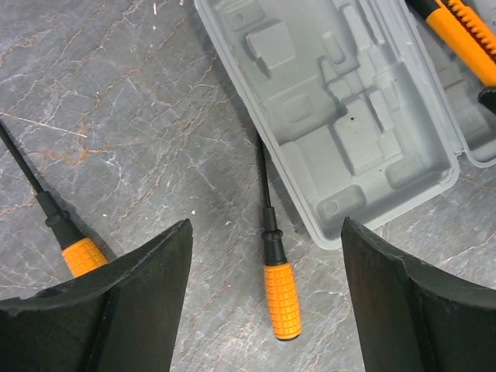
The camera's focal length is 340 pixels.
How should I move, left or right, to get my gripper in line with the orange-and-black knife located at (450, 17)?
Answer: right
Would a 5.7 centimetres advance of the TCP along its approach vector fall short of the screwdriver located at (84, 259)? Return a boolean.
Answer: False
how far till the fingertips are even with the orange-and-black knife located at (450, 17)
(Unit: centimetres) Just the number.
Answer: 15.4
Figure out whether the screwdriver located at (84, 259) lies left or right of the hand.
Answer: left
